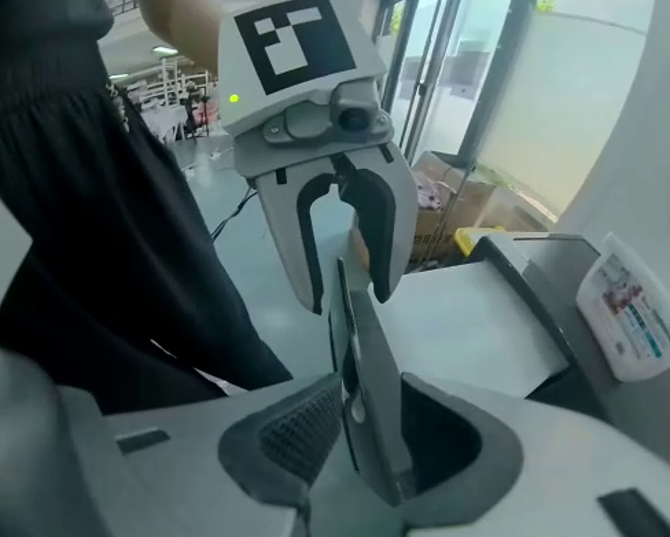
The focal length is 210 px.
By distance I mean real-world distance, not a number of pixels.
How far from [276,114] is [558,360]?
1.166 feet

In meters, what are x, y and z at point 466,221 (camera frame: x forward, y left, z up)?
(1.082, -0.787, 0.294)

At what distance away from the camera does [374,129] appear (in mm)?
117

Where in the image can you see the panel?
[370,366]

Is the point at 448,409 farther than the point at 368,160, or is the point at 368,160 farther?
the point at 368,160

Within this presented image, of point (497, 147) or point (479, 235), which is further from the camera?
point (497, 147)

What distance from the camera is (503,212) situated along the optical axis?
3.967ft

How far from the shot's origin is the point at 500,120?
0.958 meters

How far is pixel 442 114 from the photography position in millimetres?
1441

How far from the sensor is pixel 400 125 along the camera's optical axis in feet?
6.617

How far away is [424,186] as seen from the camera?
1091 mm

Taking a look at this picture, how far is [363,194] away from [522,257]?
0.248 metres

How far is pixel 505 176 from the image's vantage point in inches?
41.62

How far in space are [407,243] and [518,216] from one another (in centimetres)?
158.5

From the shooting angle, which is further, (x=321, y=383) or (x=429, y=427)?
(x=321, y=383)

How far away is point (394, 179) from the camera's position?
0.132 metres

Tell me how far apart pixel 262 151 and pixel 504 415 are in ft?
0.558

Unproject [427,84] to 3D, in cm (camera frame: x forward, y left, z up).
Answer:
(144.1, -78.9, 175.6)
